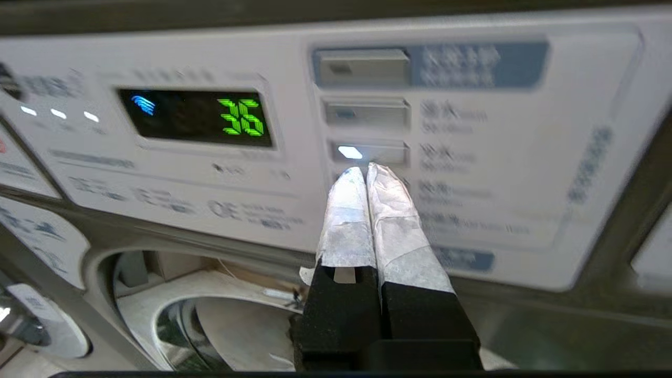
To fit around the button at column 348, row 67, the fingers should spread one centimetre.
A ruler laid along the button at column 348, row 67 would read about three centimetres.
